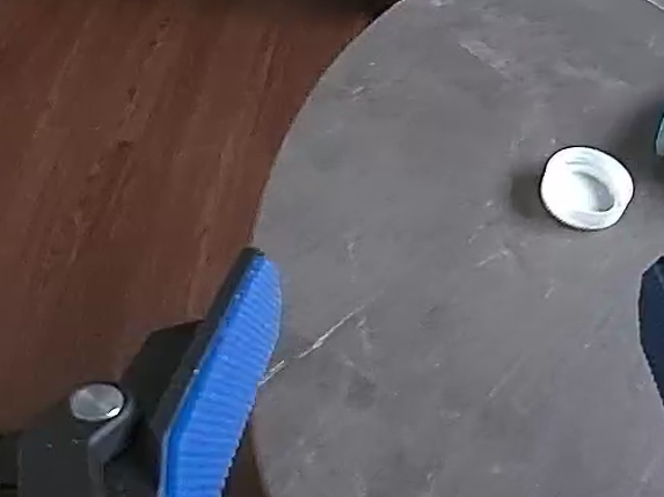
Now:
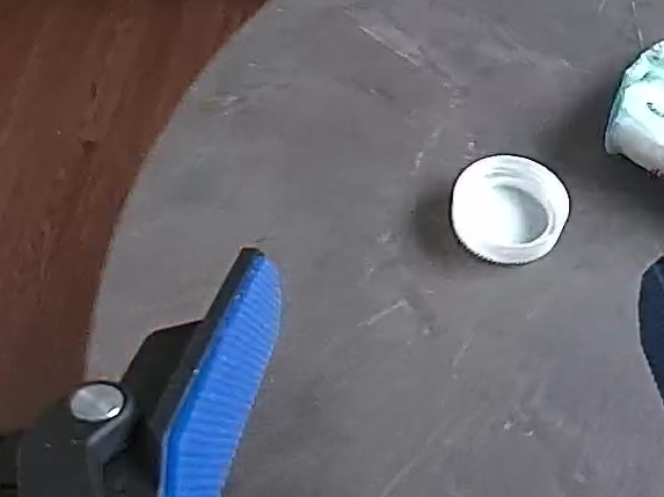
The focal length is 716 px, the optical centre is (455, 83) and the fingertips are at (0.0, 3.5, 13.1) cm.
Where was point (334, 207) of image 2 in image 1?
[449, 177]
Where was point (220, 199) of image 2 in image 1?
[355, 165]
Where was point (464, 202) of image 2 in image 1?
[551, 180]
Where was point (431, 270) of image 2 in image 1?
[526, 229]
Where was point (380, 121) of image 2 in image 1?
[480, 115]
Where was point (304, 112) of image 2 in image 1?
[419, 103]
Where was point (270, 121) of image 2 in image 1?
[392, 107]
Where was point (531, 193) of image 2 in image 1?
[601, 179]
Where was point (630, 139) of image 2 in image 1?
out of view
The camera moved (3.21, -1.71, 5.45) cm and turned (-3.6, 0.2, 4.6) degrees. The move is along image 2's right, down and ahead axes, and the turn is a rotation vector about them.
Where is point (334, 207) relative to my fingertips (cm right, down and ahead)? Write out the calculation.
In image 1: (449, 177)
Lens distortion: small
With the camera's turn undone = (449, 177) rotated by (3.6, -0.2, -4.6) degrees = (452, 132)
Shift in x = 452 - 334 = 118 px
Pixels from centre = 452 - 455 = -3 px
Depth = (focal length * move right - pixels from centre * move ahead) / shift = (716 * 3.21 - (-3) * 5.45) / 118 = (2298.36 - (-16.35)) / 118 = 2314.71 / 118 = 19.6 cm
Right of the camera = (x - centre x) * depth / focal length = (334 - 455) * 19.6 / 716 = -3.3 cm
Down from the camera = (y - centre y) * depth / focal length = (207 - 83) * 19.6 / 716 = 3.4 cm
Offset = (right, down, depth) - fingertips = (-3.3, 3.4, 19.6) - (0.0, 3.5, 13.1) = (-3.3, -0.1, 6.5) cm
Is that point where the fingertips would close? no
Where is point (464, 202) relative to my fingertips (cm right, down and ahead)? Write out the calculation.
In image 1: (551, 180)
Lens distortion: small
With the camera's turn undone = (551, 180) rotated by (3.6, -0.2, -4.6) degrees = (553, 127)
Shift in x = 553 - 464 = 89 px
Pixels from centre = 553 - 455 = 98 px
Depth = (focal length * move right - pixels from centre * move ahead) / shift = (716 * 3.21 - 98 * 5.45) / 89 = (2298.36 - 534.1) / 89 = 1764.26 / 89 = 19.8 cm
Right of the camera = (x - centre x) * depth / focal length = (464 - 455) * 19.8 / 716 = 0.2 cm
Down from the camera = (y - centre y) * depth / focal length = (202 - 83) * 19.8 / 716 = 3.3 cm
Offset = (right, down, depth) - fingertips = (0.2, 3.3, 19.8) - (0.0, 3.5, 13.1) = (0.2, -0.2, 6.7) cm
Is that point where the fingertips would close? no
